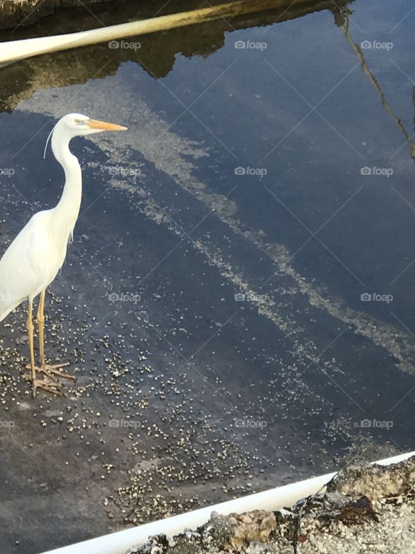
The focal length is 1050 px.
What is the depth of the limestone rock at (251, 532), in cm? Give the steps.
Endpoints: (230, 538), (277, 524)
True span ≈ 34.1 cm
Apparent span = √((277 − 230)² + (538 − 524)²) = 49 px
Distance = focal length × true span / apparent span = 1050 × 34.1 / 49 = 730.7 cm
